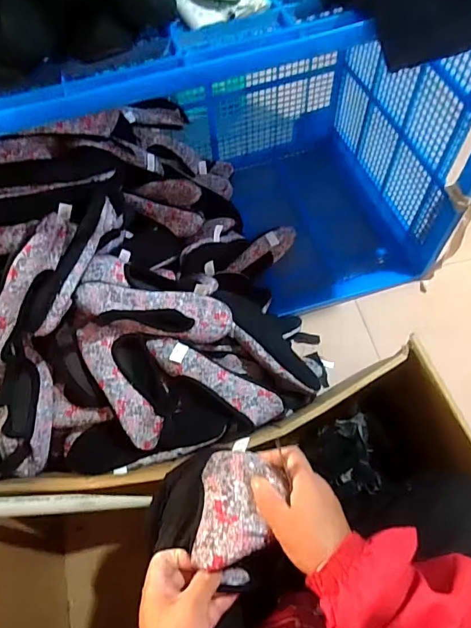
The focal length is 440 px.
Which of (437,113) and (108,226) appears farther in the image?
(437,113)

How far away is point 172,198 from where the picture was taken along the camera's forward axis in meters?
1.02

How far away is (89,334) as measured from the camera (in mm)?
709

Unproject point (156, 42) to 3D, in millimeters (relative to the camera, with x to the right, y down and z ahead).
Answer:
(-101, -342, 570)

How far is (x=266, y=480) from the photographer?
0.42m

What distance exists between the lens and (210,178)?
1172mm

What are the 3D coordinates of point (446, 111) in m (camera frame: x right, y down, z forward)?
(0.400, -0.384, 0.867)

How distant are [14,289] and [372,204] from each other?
0.91 meters

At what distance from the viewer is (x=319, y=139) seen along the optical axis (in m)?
1.28

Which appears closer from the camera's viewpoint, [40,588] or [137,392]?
[137,392]

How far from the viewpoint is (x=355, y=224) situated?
1196 mm

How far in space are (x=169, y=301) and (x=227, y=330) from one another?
0.400 feet

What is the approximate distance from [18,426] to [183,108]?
2.755ft

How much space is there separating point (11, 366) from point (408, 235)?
92.1cm

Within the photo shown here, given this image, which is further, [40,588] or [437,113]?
[437,113]

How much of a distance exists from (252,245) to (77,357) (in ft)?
1.65

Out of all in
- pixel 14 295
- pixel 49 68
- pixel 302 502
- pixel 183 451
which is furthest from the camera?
pixel 183 451

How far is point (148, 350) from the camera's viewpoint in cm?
74.1

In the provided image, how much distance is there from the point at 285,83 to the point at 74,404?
0.98 metres

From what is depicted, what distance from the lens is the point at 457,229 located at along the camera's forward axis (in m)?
0.95

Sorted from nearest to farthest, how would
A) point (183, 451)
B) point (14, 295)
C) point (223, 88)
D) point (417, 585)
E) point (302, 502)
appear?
point (417, 585) → point (302, 502) → point (14, 295) → point (183, 451) → point (223, 88)

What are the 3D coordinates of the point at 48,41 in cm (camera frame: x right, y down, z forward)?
(-20.1, -29.2, 48.2)

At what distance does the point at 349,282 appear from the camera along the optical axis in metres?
1.09
